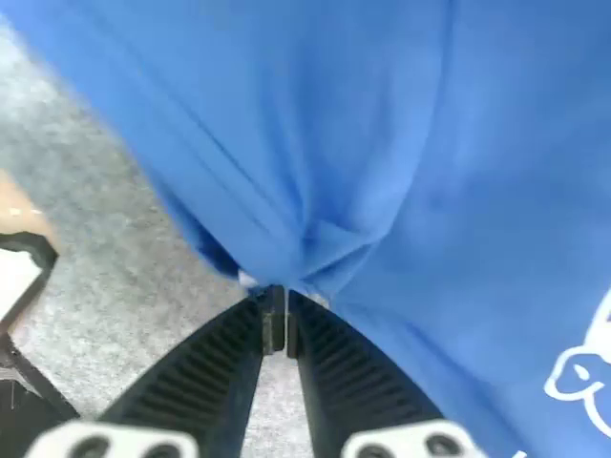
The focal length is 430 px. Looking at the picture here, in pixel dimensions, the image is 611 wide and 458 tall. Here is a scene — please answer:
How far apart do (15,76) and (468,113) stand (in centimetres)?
13.0

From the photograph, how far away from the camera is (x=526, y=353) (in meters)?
0.17

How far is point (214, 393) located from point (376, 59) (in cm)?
9.0

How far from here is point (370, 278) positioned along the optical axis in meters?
0.15

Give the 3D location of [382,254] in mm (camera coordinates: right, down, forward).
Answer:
(23, 8, 146)

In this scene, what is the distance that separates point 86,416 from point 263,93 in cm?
20.1

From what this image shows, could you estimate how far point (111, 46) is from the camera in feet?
0.37

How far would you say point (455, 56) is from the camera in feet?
0.37

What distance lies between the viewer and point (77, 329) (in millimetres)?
187

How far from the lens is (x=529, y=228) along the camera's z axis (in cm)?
14.0

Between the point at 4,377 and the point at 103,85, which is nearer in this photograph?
the point at 103,85

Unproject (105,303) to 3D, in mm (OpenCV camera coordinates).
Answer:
(-86, 31, 177)

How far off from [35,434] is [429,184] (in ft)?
0.70

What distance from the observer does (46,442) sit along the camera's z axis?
0.07 m

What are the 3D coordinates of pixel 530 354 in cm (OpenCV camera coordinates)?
(8.3, 4.8, 16.6)

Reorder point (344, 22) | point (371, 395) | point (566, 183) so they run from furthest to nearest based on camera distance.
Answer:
point (566, 183), point (344, 22), point (371, 395)

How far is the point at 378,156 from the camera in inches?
4.95

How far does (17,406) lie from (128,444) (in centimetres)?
17.9

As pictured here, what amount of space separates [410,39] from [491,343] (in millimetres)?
114

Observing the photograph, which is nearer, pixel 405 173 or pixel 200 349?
pixel 200 349

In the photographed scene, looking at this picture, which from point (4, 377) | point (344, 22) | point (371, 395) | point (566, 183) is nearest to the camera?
point (371, 395)

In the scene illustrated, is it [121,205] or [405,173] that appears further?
[121,205]

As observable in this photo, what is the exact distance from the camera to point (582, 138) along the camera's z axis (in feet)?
0.41
